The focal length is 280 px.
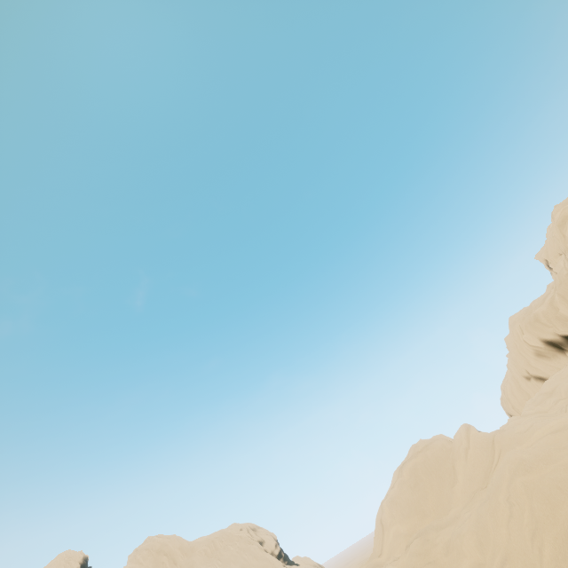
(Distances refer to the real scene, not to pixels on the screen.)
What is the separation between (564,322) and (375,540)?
2249 centimetres

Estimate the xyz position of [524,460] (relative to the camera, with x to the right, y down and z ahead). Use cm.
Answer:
(1022, 750, 1209)

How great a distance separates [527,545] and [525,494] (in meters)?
1.64

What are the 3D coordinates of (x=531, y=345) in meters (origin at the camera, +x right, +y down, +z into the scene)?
(22.56, 5.63, 25.92)

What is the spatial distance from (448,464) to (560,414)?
6997 millimetres

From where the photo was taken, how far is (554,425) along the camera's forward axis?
43.8 feet

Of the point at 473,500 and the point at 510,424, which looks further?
the point at 510,424

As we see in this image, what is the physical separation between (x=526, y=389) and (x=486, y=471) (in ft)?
62.1

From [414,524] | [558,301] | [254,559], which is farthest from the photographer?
[254,559]

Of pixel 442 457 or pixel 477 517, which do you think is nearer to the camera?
pixel 477 517

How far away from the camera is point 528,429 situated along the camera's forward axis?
14.2m

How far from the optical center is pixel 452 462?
17.0 metres

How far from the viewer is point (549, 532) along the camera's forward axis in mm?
10156

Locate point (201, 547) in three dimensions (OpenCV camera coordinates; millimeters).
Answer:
(-18066, 57910, 62500)

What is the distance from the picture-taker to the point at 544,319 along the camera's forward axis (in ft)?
80.7

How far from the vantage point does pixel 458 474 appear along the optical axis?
16297 mm

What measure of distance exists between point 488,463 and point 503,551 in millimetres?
4425

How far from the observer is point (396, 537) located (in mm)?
17094

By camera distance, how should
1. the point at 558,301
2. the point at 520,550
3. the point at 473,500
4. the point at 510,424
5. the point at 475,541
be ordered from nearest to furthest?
the point at 520,550 → the point at 475,541 → the point at 473,500 → the point at 510,424 → the point at 558,301

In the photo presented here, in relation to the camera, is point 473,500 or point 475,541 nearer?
point 475,541

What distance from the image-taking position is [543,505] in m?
10.7

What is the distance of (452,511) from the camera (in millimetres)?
15406

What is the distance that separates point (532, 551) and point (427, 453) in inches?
314
